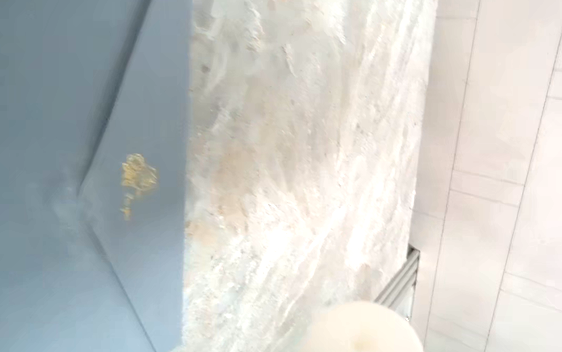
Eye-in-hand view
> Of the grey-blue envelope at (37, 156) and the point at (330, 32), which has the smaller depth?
The grey-blue envelope at (37, 156)
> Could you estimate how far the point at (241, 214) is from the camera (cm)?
28.3 cm
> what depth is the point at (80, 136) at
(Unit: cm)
18.7 cm
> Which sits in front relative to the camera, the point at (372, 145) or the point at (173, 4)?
The point at (173, 4)
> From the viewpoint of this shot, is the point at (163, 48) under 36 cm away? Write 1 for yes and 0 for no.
1
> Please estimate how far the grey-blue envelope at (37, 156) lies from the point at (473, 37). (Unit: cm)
58.1 cm
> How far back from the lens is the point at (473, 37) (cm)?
52.8 cm
